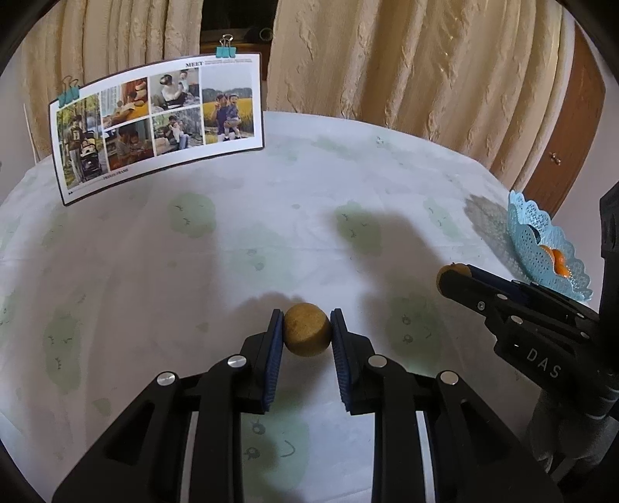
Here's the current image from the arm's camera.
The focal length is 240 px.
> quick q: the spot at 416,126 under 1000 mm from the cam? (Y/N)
Y
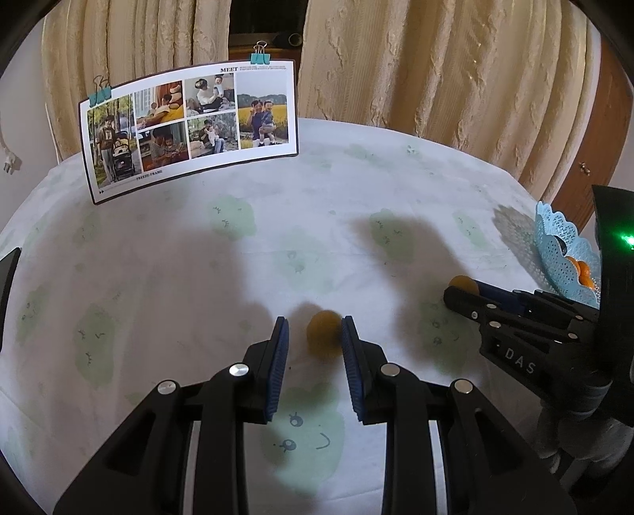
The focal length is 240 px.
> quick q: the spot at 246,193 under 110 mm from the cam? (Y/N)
N
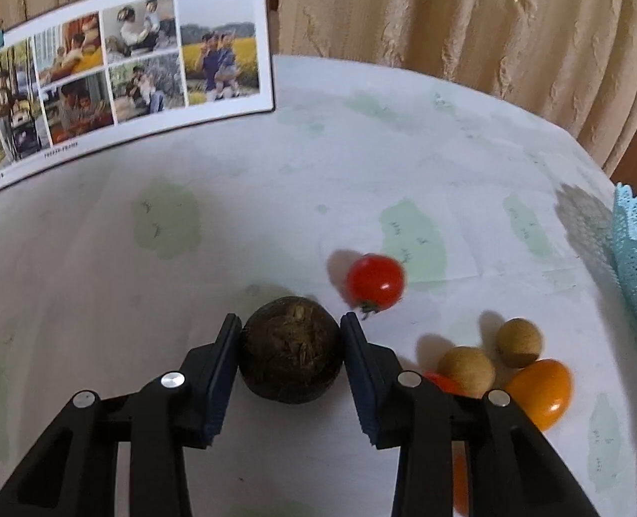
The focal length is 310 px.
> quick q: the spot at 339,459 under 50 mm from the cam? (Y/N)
N
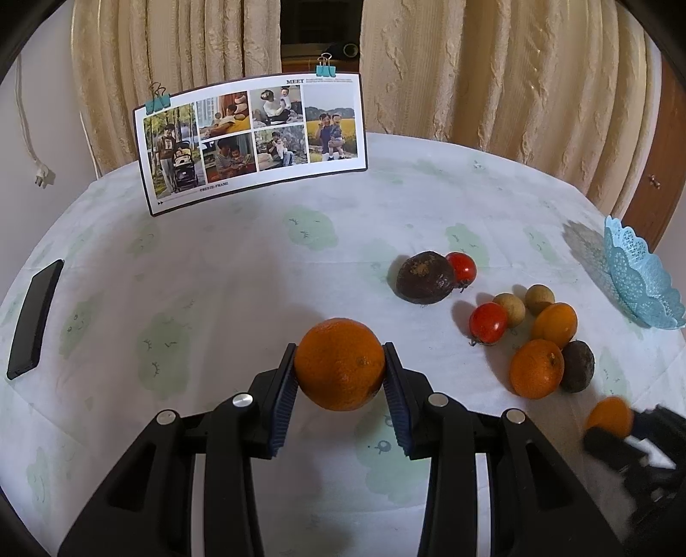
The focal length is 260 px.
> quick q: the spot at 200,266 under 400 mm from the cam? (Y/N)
Y
